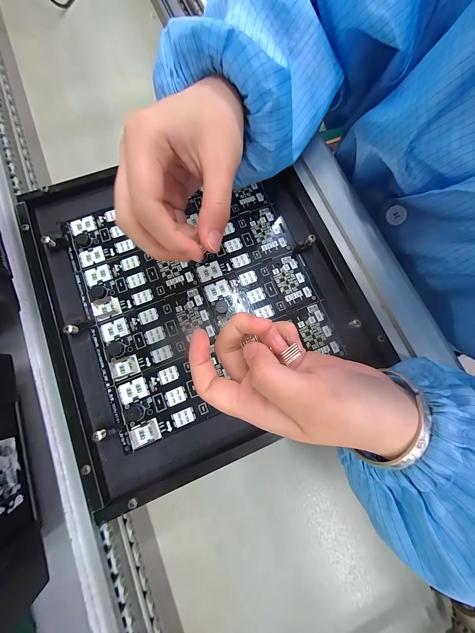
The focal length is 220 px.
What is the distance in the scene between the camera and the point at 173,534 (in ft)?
0.827

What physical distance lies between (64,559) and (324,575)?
27.2cm

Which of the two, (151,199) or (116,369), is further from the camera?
(116,369)

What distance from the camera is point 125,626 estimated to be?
0.156 metres

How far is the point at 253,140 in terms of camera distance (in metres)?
0.150

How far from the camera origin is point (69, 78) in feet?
1.273

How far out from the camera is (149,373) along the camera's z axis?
189 millimetres

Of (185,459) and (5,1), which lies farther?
(5,1)

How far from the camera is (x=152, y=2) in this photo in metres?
0.445

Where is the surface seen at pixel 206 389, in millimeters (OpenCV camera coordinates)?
(-19, 43, 130)

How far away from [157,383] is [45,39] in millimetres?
707

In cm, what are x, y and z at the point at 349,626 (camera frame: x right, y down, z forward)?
(12.6, 34.7, 24.4)

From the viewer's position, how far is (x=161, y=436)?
17.9 cm

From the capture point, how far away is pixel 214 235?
13.2cm

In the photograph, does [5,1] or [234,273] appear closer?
[234,273]

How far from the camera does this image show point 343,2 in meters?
0.155

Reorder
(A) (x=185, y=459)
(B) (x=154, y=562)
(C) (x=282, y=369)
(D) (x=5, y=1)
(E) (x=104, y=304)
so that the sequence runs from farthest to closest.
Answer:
(D) (x=5, y=1)
(B) (x=154, y=562)
(E) (x=104, y=304)
(A) (x=185, y=459)
(C) (x=282, y=369)

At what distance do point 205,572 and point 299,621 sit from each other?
0.372 feet

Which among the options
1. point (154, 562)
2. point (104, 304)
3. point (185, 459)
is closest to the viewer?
point (185, 459)

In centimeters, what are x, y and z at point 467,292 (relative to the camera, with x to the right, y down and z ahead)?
(20.4, -2.1, 19.4)

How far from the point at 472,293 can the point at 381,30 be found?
21.5 cm

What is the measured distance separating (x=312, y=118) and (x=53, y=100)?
46.8cm

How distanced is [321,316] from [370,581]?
0.315 m
